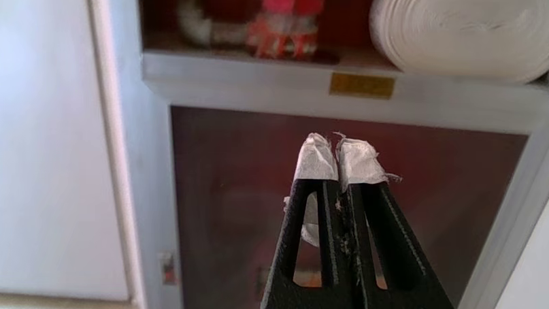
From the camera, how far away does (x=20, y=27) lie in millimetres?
856

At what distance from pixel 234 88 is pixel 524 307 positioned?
24.73 inches

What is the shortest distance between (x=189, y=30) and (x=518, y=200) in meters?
0.580

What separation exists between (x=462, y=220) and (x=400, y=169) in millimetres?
156

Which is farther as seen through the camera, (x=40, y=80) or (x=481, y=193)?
(x=40, y=80)

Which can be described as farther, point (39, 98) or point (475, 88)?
point (39, 98)

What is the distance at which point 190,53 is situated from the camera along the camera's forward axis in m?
0.632

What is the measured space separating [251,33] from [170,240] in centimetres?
38.8

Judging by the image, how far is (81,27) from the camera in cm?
84.6

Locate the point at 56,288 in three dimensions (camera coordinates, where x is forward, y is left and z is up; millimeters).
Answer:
(1224, 596, -368)

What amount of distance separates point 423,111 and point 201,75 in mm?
316

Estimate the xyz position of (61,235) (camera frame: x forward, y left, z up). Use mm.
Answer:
(1120, 531, -202)

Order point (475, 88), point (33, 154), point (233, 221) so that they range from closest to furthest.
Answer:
point (475, 88) < point (233, 221) < point (33, 154)

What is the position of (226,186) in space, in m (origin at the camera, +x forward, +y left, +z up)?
(0.725, 0.078, -0.053)

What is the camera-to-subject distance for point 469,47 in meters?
0.604

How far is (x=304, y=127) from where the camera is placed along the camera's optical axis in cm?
65.1

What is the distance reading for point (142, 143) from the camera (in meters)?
0.690

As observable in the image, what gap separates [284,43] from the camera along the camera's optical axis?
24.79 inches

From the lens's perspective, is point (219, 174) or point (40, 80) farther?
point (40, 80)

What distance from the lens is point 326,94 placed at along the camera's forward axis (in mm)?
618

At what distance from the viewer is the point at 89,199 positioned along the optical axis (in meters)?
1.056

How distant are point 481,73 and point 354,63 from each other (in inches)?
7.16

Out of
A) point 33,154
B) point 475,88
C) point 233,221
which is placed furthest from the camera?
point 33,154
